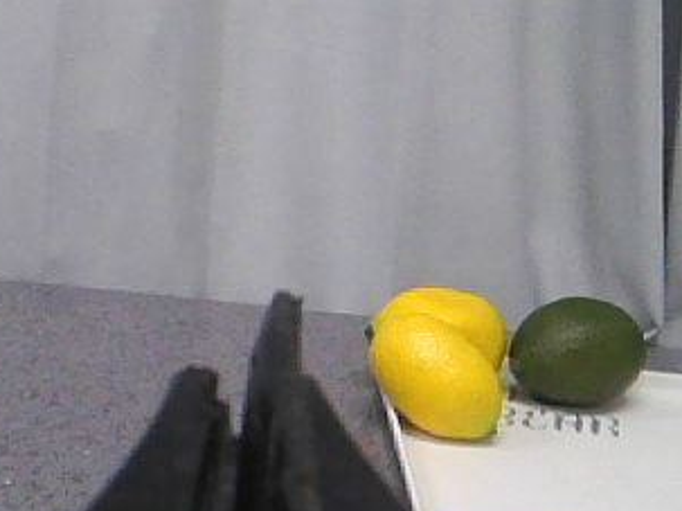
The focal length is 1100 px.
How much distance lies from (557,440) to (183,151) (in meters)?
0.334

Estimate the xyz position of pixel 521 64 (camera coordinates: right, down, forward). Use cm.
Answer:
(12.8, -13.7, 79.6)

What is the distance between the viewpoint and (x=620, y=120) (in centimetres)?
80.6

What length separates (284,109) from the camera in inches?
31.37

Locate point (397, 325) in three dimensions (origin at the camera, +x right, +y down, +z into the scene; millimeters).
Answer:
(32, 40, 638)

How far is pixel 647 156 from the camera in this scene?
810 millimetres

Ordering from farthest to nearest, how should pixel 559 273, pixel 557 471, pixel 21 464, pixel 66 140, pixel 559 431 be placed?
pixel 559 273 > pixel 66 140 > pixel 559 431 > pixel 557 471 > pixel 21 464

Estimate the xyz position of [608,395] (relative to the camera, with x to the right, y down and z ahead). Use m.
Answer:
(0.161, 0.084, 0.690)

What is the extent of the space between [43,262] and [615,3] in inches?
17.86

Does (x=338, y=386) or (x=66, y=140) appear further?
(x=66, y=140)

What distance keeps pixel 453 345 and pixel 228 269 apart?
257mm

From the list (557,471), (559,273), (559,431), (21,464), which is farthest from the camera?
(559,273)

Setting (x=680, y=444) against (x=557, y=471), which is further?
(x=680, y=444)

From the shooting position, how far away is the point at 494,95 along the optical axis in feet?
2.629

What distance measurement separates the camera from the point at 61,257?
2.675ft

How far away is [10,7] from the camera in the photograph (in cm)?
76.1

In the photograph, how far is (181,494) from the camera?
0.300 ft

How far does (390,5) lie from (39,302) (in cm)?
32.7

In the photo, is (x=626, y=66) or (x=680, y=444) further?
(x=626, y=66)

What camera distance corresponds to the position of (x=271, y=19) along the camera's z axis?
780 millimetres

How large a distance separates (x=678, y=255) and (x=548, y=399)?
20.9cm

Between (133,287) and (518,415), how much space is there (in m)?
0.310

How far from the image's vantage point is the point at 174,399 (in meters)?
0.116
